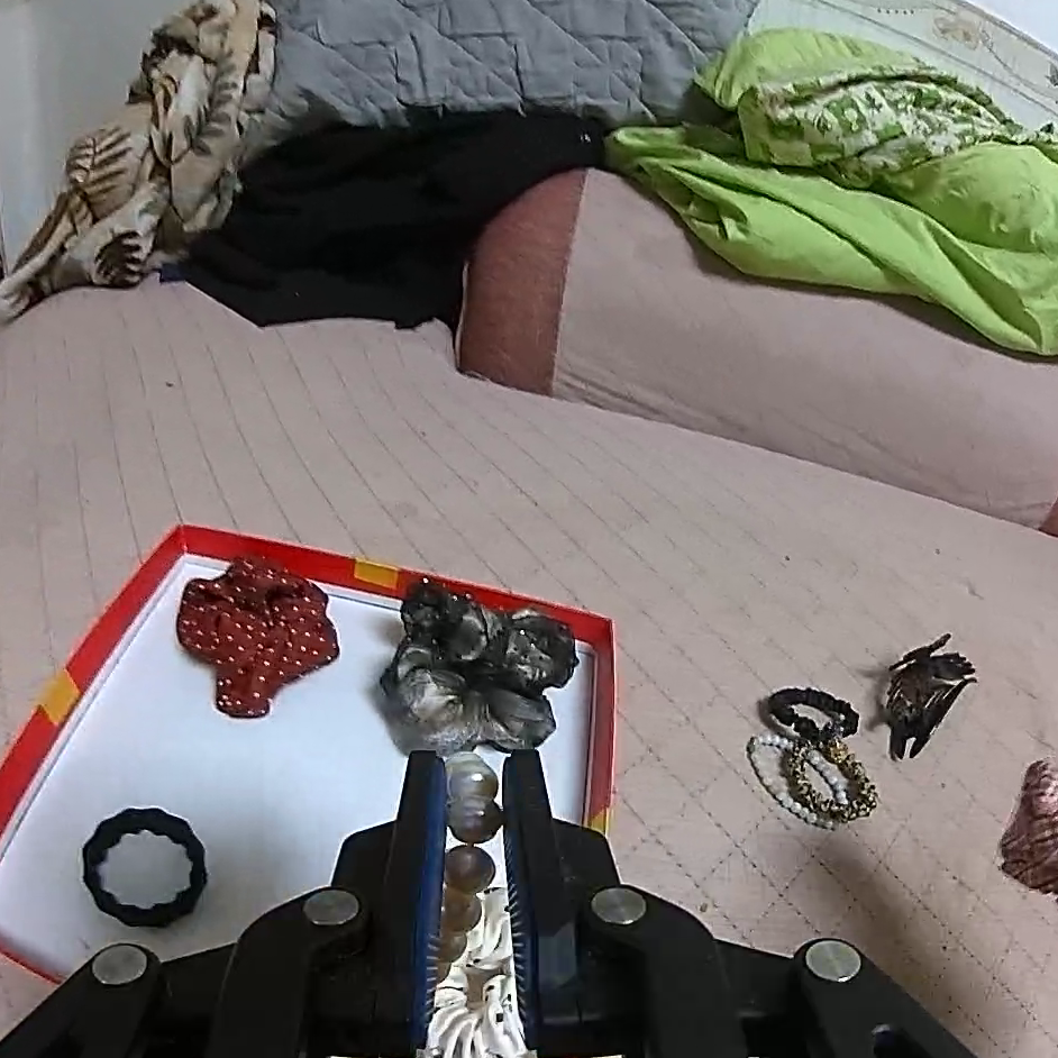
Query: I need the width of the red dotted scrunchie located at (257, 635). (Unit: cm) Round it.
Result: 7 centimeters
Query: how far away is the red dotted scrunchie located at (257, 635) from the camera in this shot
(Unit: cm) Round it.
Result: 33 centimeters
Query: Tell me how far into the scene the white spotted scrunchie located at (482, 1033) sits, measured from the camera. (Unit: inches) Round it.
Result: 8 inches
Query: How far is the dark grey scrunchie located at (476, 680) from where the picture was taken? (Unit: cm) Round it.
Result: 32 centimeters
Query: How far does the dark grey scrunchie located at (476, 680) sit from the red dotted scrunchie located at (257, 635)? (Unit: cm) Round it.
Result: 11 centimeters
